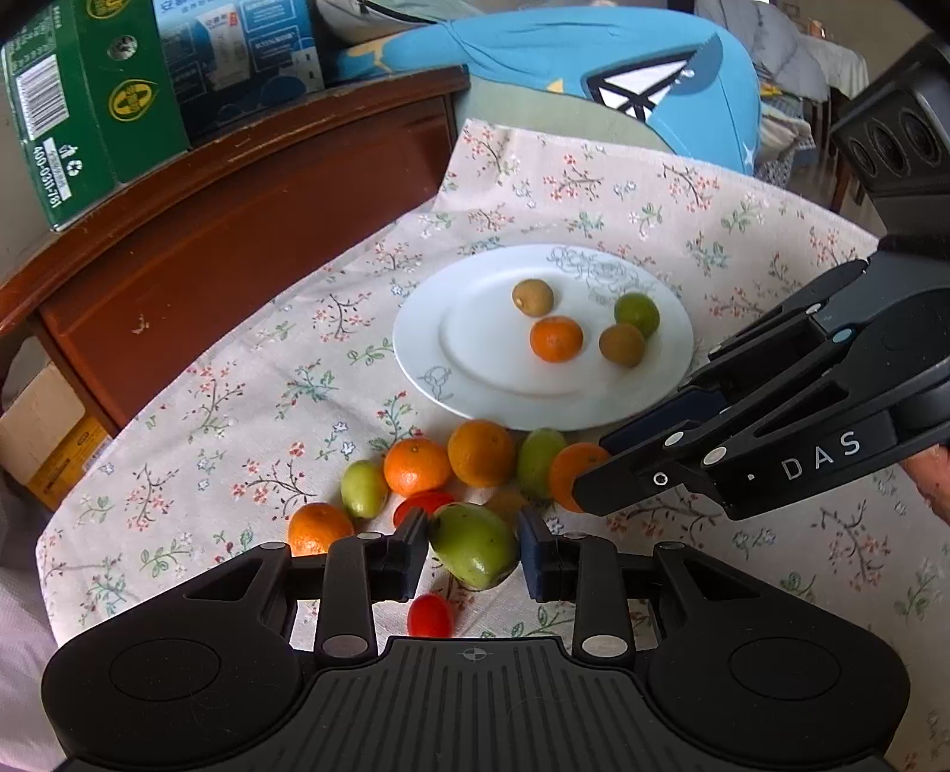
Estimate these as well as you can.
Please give distance of the large green fruit at (475, 551) from the cherry tomato at (431, 617). (Unit: inches)
~1.9 in
Give me the width of the large green fruit, please. (Unit: inches)
~1.3 in
Between the floral tablecloth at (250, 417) and the brown wooden cabinet at (236, 195), how far is it (inches)?
~6.7 in
Given the cherry tomato and the floral tablecloth, return the one closer to the camera.
The cherry tomato
